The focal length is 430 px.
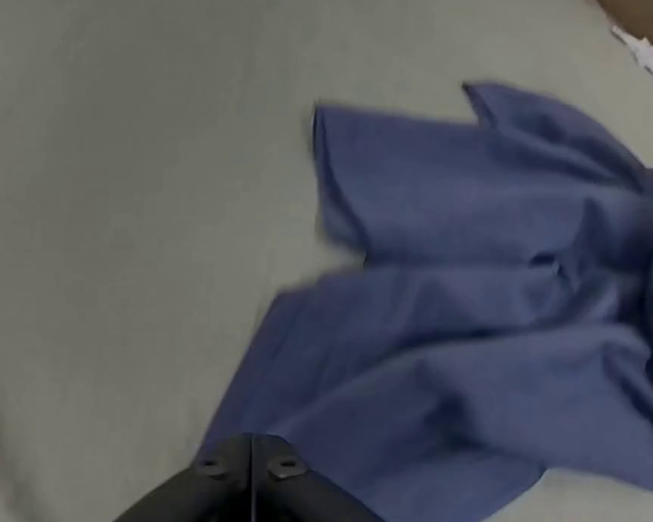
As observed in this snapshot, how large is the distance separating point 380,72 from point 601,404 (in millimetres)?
287

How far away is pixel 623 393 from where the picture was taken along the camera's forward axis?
0.645 feet

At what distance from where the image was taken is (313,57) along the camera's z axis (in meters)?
0.326

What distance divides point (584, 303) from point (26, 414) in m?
0.296

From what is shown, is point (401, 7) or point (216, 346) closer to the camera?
point (216, 346)

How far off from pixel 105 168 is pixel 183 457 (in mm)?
165

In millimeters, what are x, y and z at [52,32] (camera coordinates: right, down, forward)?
(-240, -210, 295)

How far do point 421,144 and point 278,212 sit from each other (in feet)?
0.380

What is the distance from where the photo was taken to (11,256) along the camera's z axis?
17.6cm

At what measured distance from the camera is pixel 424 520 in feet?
0.491

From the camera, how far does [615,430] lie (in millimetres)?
183

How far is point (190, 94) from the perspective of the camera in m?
0.270

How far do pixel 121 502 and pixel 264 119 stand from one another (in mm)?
233

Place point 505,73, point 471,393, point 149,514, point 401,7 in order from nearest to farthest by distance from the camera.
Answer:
point 149,514 → point 471,393 → point 505,73 → point 401,7

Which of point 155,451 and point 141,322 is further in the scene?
point 141,322

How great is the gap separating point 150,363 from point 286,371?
0.190 ft

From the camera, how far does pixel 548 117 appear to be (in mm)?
332

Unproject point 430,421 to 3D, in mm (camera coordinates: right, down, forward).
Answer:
(46, 68, 174)

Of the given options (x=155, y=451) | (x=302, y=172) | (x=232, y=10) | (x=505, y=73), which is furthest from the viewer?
(x=505, y=73)

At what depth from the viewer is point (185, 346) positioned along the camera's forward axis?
175 mm

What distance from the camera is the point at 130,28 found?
311 mm

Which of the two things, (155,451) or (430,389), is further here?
(430,389)

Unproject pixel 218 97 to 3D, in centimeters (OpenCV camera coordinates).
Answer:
(-7.2, -11.3, 27.4)
